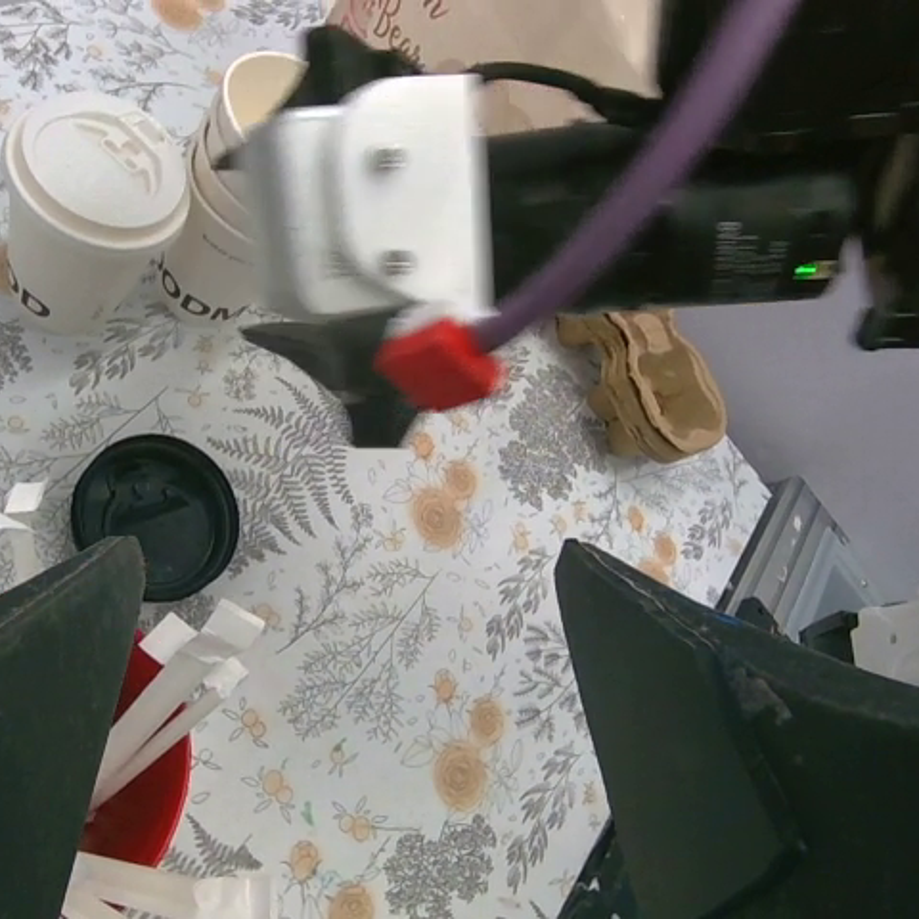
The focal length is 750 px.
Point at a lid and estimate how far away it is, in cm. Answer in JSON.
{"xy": [152, 487], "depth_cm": 42.1}
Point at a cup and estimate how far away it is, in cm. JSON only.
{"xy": [96, 177], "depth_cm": 35.7}
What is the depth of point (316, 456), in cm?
50.7
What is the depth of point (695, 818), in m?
0.089
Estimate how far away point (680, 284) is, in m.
0.213
